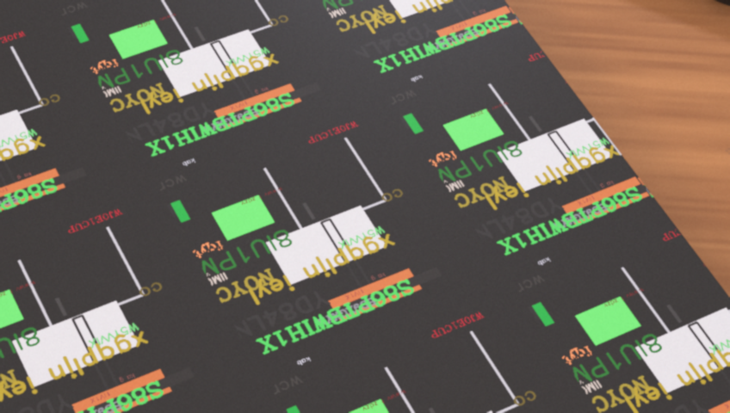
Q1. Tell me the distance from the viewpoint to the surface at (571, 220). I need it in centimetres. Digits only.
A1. 42.6

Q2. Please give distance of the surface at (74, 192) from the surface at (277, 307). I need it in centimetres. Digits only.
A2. 5.8

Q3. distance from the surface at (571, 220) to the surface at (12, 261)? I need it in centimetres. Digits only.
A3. 13.1

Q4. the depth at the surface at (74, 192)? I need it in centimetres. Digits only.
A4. 42.5

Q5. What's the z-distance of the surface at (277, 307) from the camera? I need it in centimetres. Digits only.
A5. 40.8

